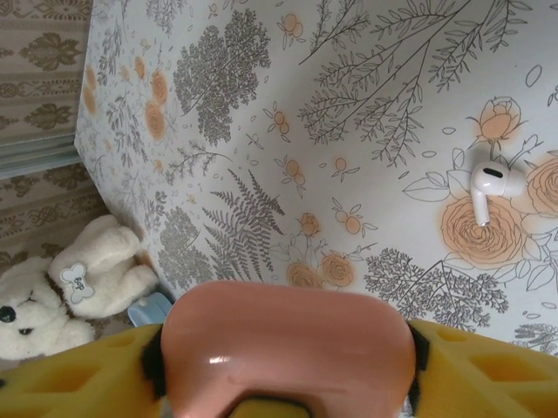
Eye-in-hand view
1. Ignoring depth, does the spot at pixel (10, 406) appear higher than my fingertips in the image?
no
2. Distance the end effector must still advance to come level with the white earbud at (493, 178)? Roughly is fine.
7 centimeters
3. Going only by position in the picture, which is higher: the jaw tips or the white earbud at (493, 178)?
the white earbud at (493, 178)
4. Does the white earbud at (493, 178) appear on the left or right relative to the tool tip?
right
